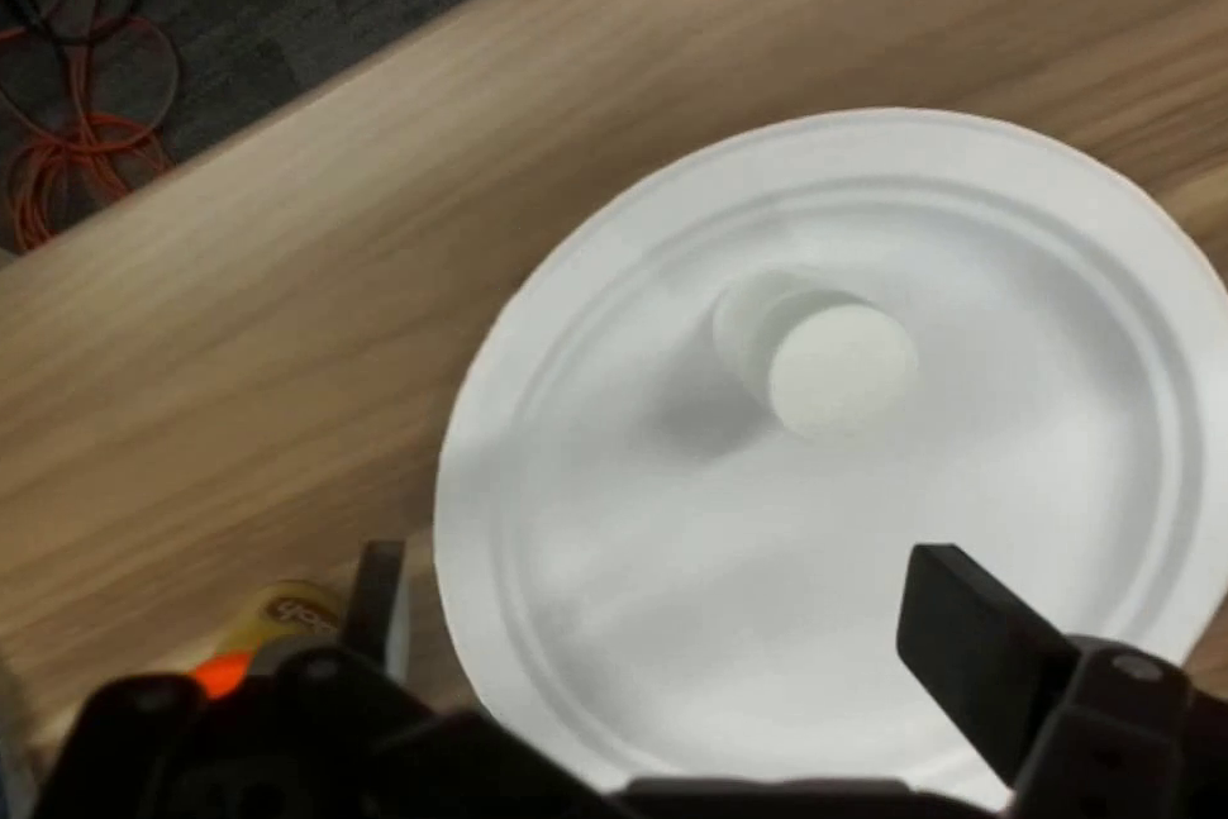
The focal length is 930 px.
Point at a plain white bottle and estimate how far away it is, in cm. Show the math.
Location: (809, 355)
Endpoints: (759, 401), (859, 297)
Size in pixels = √((859 − 759)² + (401 − 297)²) = 144 px
True size ≈ 3.0 cm
Depth = focal length × true size ÷ size in pixels = 930 × 3.0 ÷ 144 = 19.4 cm
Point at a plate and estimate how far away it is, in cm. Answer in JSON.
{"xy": [746, 619], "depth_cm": 28.2}
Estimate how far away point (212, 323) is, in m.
0.251
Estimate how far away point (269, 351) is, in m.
0.253
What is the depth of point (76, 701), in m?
0.295
